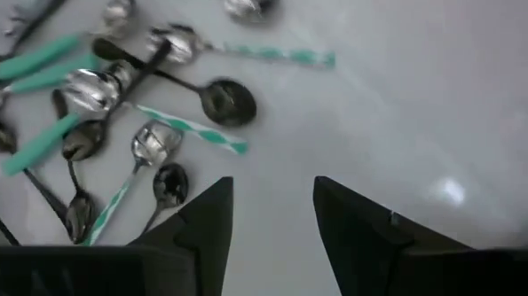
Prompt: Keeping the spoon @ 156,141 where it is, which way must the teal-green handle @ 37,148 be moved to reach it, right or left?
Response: right

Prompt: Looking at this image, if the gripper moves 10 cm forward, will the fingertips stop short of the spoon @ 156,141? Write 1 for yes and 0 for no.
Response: 1

